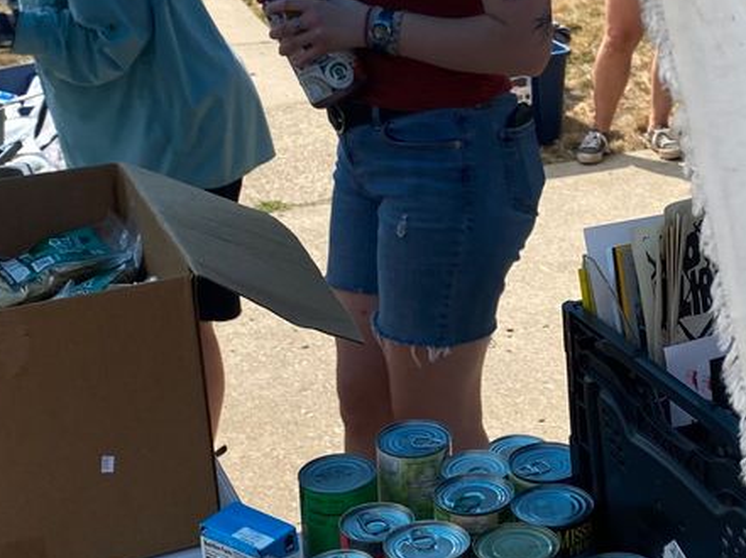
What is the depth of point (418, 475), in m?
1.61
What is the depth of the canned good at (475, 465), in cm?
162.1
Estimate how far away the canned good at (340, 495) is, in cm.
156.9
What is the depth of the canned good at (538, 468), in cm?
163.4
